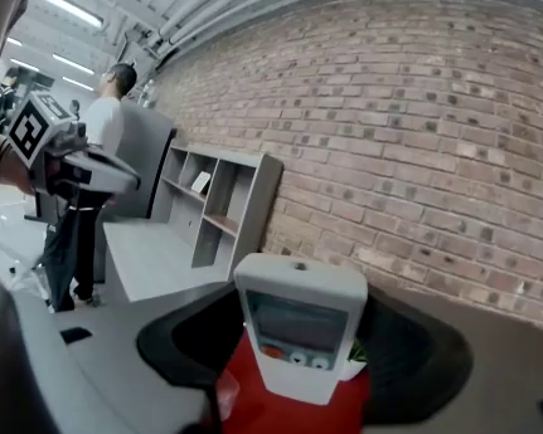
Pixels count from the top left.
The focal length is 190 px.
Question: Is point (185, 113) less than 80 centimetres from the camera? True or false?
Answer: false

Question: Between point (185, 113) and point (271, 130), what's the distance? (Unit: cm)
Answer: 108.8 centimetres

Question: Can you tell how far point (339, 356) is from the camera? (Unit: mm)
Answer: 86 millimetres

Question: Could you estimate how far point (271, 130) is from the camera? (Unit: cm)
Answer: 85.0 centimetres

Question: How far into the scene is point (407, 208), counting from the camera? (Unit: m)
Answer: 0.492 metres

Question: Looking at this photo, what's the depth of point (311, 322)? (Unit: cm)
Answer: 8.0 centimetres

